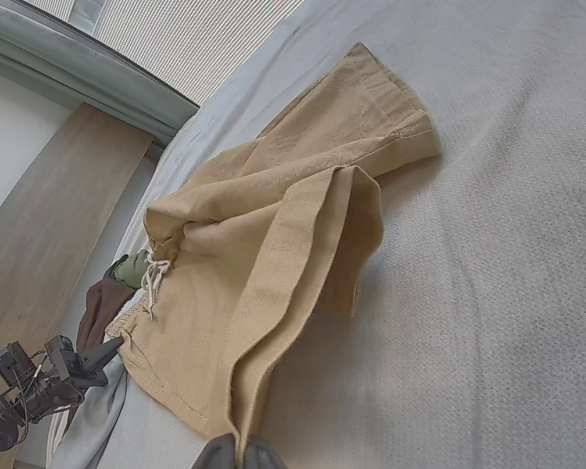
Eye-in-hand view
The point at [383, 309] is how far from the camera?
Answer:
15.8 cm
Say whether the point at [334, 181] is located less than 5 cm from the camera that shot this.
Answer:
No
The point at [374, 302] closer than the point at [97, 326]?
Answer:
Yes
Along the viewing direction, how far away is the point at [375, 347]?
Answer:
14.8 cm
